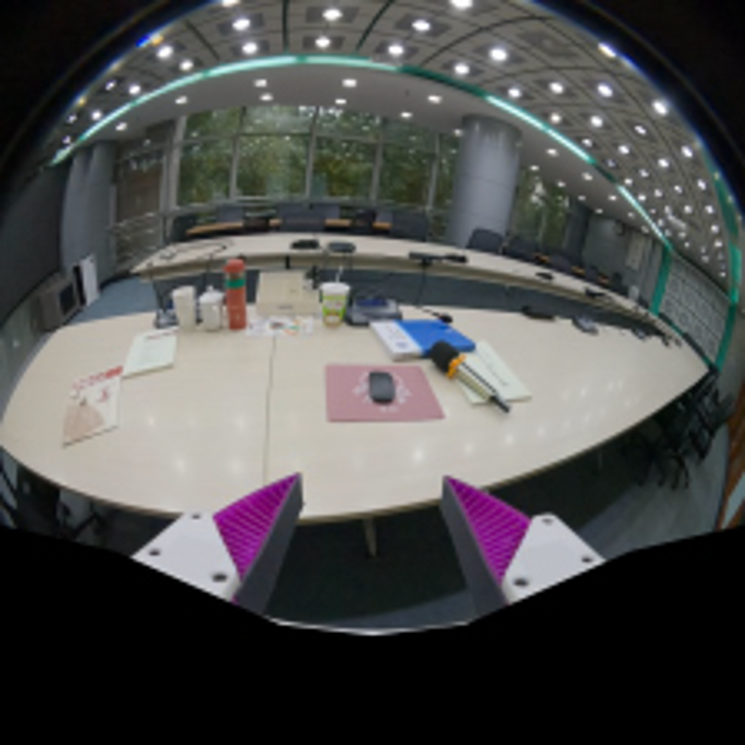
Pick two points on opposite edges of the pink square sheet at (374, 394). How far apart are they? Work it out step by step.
Actual size ≈ 25.6 cm
Endpoints: (327, 394), (434, 394)
Apparent size = 434 - 327 = 107 px
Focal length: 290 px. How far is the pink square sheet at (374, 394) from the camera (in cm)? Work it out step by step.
Depth = focal length · actual size / apparent size = 290 · 25.6 / 107 = 69.4 cm
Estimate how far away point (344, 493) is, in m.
0.449
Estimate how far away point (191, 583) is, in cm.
5.3
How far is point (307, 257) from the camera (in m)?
1.869
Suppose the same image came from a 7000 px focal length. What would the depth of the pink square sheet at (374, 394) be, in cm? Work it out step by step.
Depth = focal length · actual size / apparent size = 7000 · 25.6 / 107 = 1674.8 cm
